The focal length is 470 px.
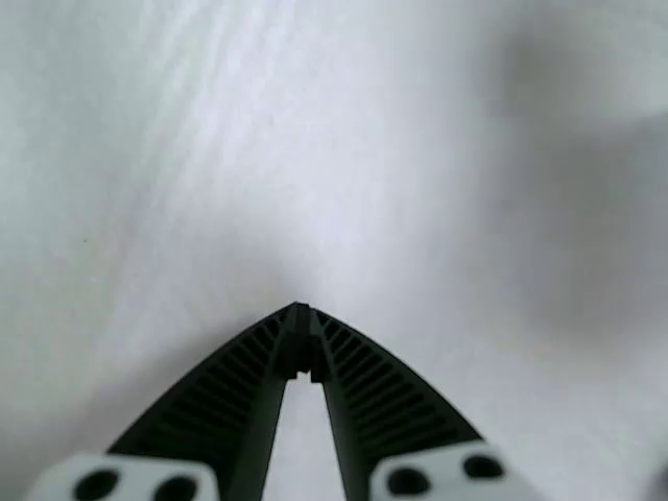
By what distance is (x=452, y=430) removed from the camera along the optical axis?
0.283 feet

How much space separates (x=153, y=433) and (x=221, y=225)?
0.226 ft

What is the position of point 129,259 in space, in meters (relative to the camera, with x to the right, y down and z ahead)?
(-0.061, 0.003, 0.140)

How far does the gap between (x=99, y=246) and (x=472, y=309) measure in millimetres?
112

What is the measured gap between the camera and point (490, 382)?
139 mm

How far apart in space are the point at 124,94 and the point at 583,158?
0.464 feet

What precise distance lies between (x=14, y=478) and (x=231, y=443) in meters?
0.095

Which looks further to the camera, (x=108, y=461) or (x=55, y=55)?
(x=55, y=55)

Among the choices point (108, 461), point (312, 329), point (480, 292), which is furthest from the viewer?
point (480, 292)

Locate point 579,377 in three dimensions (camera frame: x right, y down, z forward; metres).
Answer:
(0.072, 0.038, 0.140)

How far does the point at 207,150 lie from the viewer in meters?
0.143

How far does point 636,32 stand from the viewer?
0.149 metres

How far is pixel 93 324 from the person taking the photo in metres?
0.138

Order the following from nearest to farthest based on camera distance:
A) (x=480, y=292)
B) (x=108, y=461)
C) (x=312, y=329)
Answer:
(x=108, y=461) < (x=312, y=329) < (x=480, y=292)

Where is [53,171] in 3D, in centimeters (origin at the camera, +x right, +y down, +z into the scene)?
(-8.4, -2.3, 14.2)

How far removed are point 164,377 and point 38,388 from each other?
36 millimetres

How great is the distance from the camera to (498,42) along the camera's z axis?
14.8cm

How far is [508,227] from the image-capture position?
143 mm

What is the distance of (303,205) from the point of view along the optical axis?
14.2 cm

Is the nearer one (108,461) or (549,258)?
(108,461)

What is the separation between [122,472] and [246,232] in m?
0.079

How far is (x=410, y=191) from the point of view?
14.3cm

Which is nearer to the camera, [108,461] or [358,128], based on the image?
[108,461]
